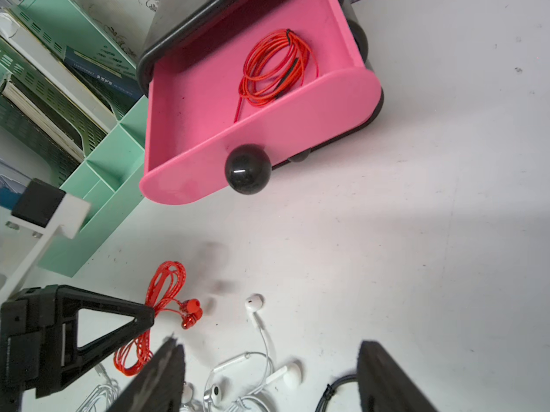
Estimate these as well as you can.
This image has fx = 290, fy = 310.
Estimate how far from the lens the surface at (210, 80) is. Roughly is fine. Somewhere near 268 mm.
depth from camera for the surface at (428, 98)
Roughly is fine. Around 304 mm.
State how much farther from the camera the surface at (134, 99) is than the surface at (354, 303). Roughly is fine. The surface at (134, 99) sits 319 mm further back.
